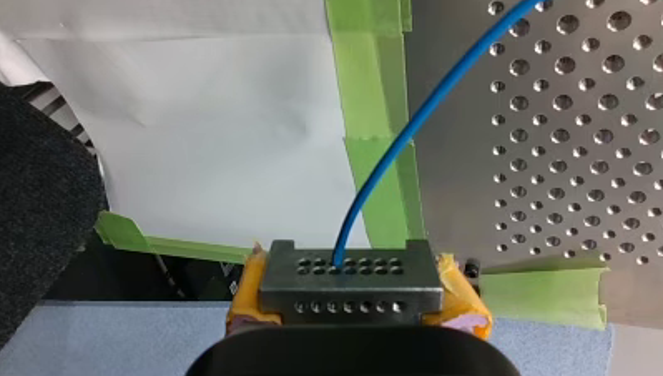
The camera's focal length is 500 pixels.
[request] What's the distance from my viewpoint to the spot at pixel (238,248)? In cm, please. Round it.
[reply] 45 centimeters
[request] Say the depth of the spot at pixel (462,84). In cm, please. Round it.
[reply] 26 centimeters
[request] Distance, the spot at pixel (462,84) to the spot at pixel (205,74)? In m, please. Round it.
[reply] 0.16 meters
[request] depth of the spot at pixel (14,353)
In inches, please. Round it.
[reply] 21 inches
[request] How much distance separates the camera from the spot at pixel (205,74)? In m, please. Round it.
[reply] 0.32 meters
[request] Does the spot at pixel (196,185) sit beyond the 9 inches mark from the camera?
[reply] Yes
